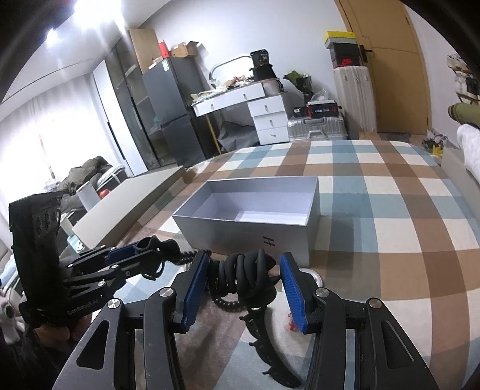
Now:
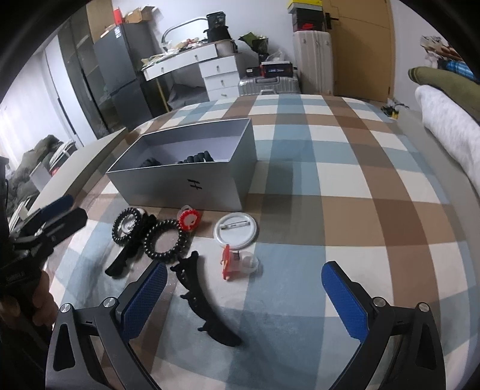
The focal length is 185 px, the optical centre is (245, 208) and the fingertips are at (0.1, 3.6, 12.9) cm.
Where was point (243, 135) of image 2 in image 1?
[314, 196]
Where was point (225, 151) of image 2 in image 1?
[296, 210]
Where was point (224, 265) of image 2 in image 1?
[292, 318]
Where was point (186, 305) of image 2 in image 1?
[252, 352]
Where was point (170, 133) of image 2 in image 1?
[236, 182]
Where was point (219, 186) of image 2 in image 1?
[292, 245]
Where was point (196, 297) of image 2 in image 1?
[263, 345]
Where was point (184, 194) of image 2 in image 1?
[255, 248]
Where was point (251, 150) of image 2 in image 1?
[317, 207]
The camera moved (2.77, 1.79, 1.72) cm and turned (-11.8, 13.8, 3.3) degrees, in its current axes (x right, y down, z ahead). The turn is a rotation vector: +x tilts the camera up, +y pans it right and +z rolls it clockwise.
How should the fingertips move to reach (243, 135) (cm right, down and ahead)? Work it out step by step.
In image 1: (314, 196)
Lens distortion: too large to triangulate
Depth ~ 18.0 cm
Right of the camera ~ -0.2 cm
Down from the camera ~ -7.5 cm
Offset = (right, down, depth) - fingertips = (-0.2, -7.5, 18.0) - (0.1, 3.6, 12.9) = (-0.3, -11.1, 5.1) cm
Between the fingers? no
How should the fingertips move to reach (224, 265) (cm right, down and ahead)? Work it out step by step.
In image 1: (292, 318)
Lens distortion: too large to triangulate
Depth ~ 14.1 cm
Right of the camera ~ -1.6 cm
Down from the camera ~ 4.6 cm
Offset = (right, down, depth) - fingertips = (-1.6, 4.6, 14.1) - (0.1, 3.6, 12.9) = (-1.7, 1.0, 1.2) cm
Between the fingers? maybe
